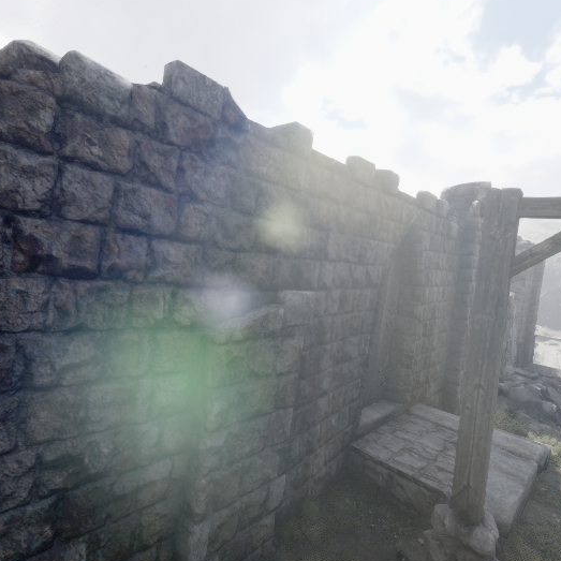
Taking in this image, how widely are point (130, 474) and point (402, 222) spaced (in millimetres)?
5874

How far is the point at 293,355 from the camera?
13.7 ft

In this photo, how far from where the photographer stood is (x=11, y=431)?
2325mm

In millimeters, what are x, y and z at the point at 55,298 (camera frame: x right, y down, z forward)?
(-1635, 127, 2400)

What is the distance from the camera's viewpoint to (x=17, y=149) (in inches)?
82.8

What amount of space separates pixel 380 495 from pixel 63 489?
4999 mm

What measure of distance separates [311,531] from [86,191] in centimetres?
517

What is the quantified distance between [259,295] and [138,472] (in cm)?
204

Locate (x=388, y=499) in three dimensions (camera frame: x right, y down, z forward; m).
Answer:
(1.72, 3.49, 5.91)

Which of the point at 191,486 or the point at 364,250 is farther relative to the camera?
the point at 364,250

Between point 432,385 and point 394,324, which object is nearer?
point 394,324

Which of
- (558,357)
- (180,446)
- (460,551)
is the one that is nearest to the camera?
(180,446)

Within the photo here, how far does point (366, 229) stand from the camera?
18.6 feet

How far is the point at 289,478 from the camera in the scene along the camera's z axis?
495 centimetres

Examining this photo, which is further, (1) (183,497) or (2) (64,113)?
(1) (183,497)

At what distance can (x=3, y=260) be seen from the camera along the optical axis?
84.0 inches

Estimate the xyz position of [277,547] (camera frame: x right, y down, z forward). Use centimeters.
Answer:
(-6, 348, 475)

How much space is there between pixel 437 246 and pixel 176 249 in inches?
281

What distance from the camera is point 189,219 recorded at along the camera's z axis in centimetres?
315

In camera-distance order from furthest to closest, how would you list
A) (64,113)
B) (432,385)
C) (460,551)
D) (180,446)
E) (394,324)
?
(432,385) > (394,324) > (460,551) > (180,446) > (64,113)

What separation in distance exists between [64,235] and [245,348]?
198cm

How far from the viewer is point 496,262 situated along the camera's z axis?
380cm

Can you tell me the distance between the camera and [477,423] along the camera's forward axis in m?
3.92
